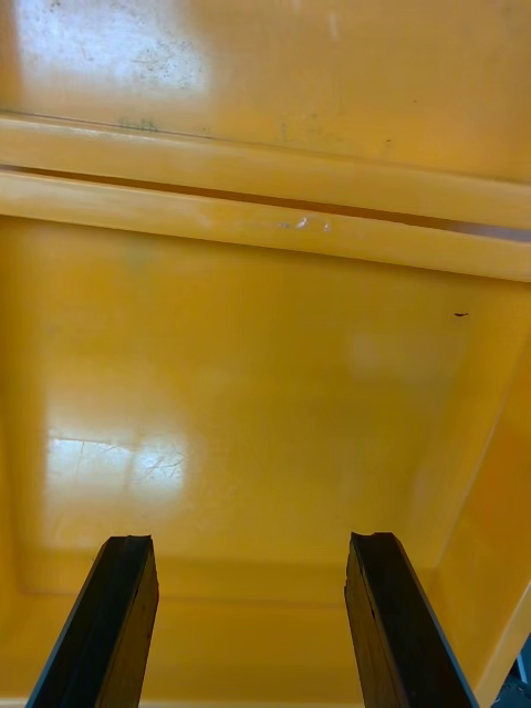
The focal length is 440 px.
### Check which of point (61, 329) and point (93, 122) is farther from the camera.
Point (61, 329).

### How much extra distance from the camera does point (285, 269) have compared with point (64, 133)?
8.6 centimeters.

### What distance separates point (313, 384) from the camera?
25.7 centimeters.

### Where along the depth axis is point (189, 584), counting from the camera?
31.2 centimeters.

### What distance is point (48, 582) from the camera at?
30.5 centimeters.

